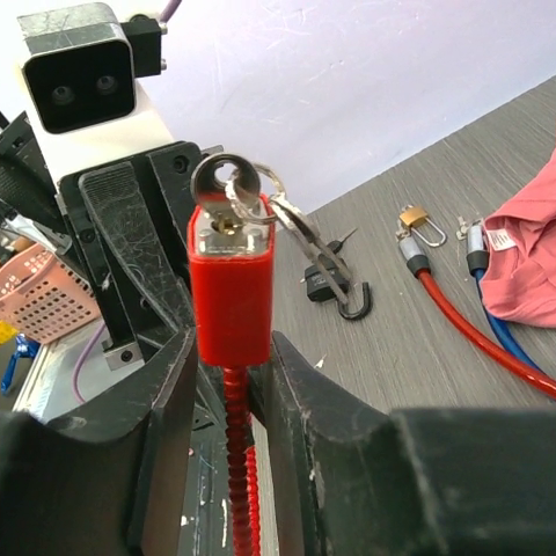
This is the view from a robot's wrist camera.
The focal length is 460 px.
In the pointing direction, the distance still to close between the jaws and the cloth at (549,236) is 247 millimeters.
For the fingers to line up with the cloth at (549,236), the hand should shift 320 millimeters right.
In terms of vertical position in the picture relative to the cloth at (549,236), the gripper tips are further down.
